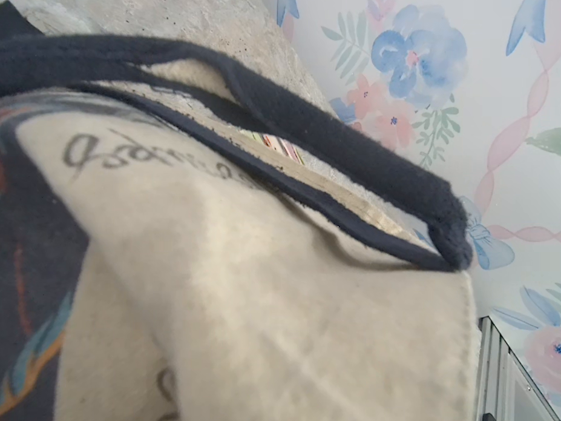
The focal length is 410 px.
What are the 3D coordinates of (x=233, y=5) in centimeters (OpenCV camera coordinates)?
(-7.0, -28.7, 61.2)

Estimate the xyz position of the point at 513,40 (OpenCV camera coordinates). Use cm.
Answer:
(33.6, -22.8, 58.5)

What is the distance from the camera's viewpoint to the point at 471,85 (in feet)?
2.068

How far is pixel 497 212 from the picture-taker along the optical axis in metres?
0.677

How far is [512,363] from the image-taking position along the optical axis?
29.18 inches

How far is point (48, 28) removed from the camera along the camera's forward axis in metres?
0.370

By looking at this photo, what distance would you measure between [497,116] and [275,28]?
1.235 feet

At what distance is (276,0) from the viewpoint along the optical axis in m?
0.720

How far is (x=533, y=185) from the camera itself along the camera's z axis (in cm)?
63.9

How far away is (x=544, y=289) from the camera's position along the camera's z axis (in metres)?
0.689

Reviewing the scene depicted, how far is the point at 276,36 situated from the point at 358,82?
6.28 inches

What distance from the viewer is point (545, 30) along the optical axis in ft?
1.852
